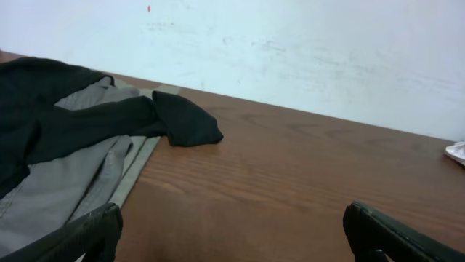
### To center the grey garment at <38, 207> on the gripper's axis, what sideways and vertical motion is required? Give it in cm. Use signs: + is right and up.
[-19.5, -9.8]

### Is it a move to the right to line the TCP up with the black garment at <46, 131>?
No

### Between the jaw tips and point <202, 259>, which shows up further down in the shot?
Point <202, 259>

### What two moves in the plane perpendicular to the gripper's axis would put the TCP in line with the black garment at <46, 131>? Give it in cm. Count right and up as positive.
[-23.2, -5.4]

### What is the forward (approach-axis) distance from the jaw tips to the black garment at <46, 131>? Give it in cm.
18.7

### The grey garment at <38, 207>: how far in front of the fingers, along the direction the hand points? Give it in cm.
10.4

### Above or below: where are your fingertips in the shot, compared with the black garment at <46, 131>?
Below

